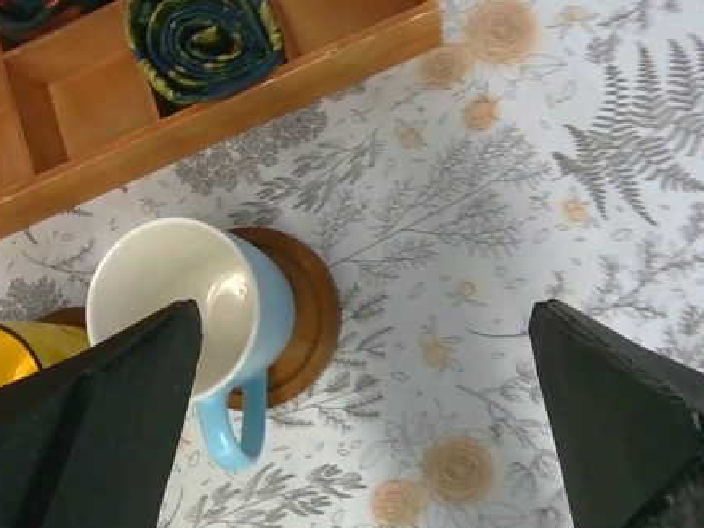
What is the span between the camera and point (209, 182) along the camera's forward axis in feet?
1.322

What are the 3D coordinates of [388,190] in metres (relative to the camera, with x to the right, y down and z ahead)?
(0.023, -0.045, 0.382)

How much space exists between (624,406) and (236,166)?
33.5 centimetres

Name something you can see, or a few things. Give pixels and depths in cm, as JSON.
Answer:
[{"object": "light blue cup", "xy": [230, 312], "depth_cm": 37.4}]

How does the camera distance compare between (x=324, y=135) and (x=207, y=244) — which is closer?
(x=207, y=244)

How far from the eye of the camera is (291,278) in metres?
0.372

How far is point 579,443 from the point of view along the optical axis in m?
0.121

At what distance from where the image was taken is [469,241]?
37.1 cm

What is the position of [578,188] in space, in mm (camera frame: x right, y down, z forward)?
(133, -44, 363)

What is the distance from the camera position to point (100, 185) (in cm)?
40.0

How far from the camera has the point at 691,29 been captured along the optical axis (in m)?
0.361

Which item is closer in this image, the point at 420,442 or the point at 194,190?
the point at 420,442

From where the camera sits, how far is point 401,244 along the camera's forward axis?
0.378 meters

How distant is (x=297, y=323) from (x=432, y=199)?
109mm

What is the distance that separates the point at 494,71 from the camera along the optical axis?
37.9 cm

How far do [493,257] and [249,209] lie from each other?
153 mm

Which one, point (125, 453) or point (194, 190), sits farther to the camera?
point (194, 190)

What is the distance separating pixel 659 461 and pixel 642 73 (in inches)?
13.27
